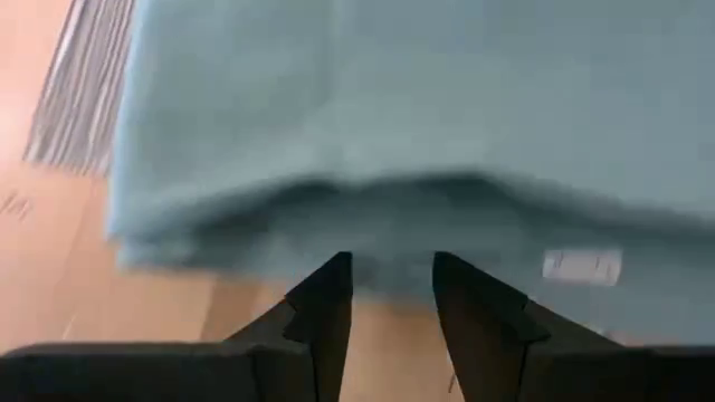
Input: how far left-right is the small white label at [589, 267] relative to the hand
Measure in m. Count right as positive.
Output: 0.066
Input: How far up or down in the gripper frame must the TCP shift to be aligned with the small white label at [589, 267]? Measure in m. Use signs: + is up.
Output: -0.005
